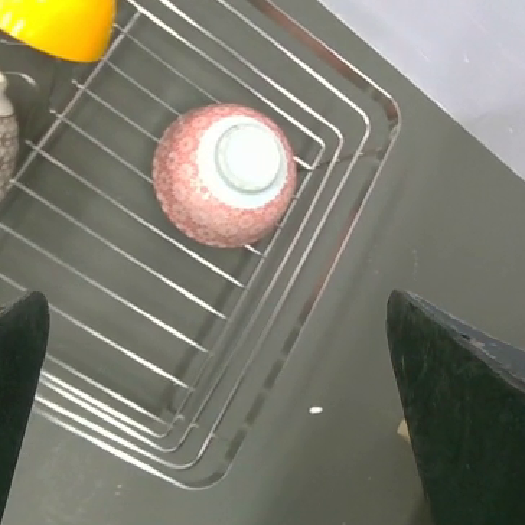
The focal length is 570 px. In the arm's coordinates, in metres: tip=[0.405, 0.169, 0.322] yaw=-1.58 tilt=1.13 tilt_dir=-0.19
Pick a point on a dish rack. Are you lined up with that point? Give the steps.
Dish rack: at (175, 331)
Spot straight below the gripper: (79, 338)
Offset right in the picture ≈ 0.074 m
Offset up in the picture ≈ 0.007 m
Picture right, in the arm's axes = (cos(yaw), sin(yaw)) = (cos(-1.58), sin(-1.58)) = (-0.009, -1.000)
Picture up, in the arm's axes = (-sin(yaw), cos(yaw)) = (1.000, -0.009)
Move = offset right × picture right + offset up × picture up = 0.074 × (-0.009, -1.000) + 0.007 × (1.000, -0.009) = (0.006, -0.074) m
Goal = tip + move = (0.405, 0.169) + (0.006, -0.074) = (0.411, 0.095) m
Distance to move = √(0.006² + (-0.074)²) = 0.074 m
Lined up (within 0.02 m)? 0.074 ≥ 0.02, so no
